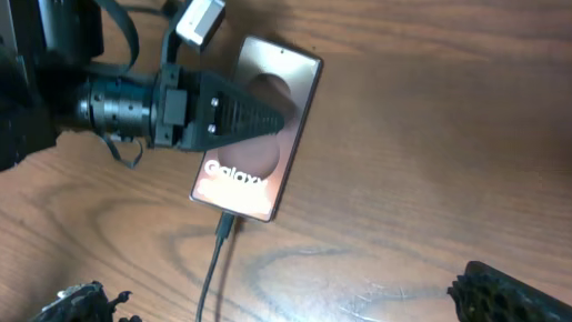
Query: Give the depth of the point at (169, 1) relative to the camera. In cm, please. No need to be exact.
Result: I'd estimate 45 centimetres.
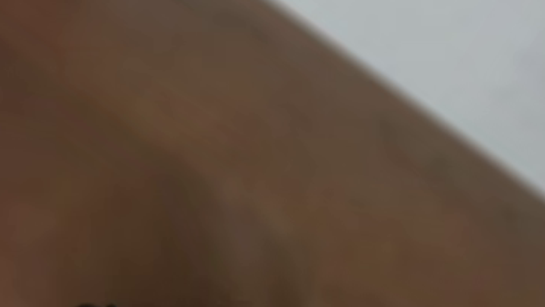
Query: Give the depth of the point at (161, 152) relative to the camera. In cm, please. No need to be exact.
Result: I'd estimate 45 centimetres.
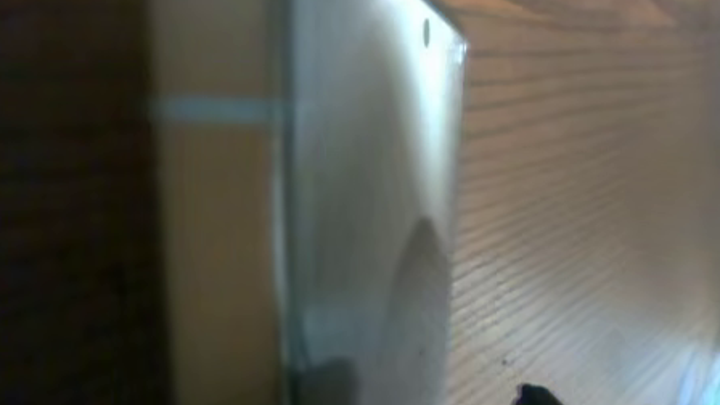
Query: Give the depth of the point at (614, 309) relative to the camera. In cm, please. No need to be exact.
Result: I'd estimate 19 centimetres.
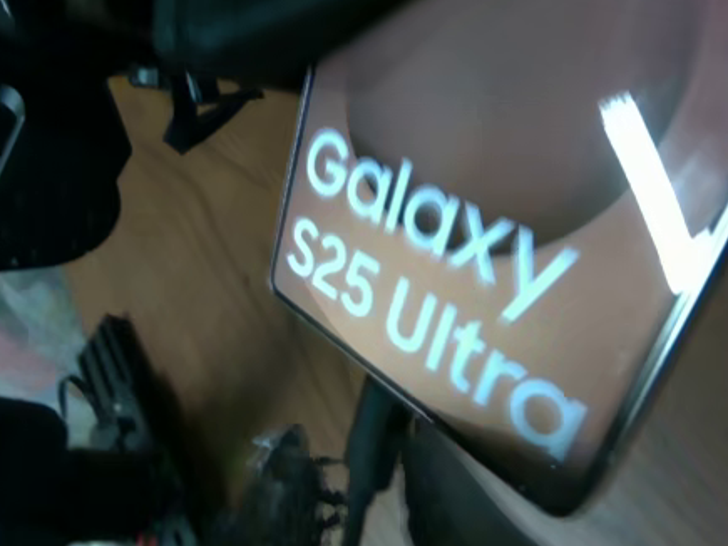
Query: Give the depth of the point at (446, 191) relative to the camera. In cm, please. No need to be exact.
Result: I'd estimate 8 centimetres.
